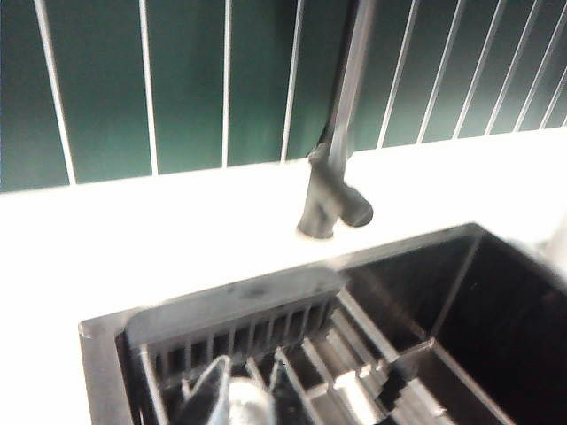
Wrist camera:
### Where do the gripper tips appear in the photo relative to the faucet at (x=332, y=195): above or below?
below

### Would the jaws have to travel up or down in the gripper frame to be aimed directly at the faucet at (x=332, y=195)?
down

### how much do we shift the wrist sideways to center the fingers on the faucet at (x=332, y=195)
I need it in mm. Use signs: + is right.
+48

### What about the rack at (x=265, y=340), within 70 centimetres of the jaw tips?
yep

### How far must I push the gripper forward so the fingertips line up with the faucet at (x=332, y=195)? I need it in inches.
11.6

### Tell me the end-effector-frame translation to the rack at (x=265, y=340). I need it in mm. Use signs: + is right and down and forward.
-18, +222, +221

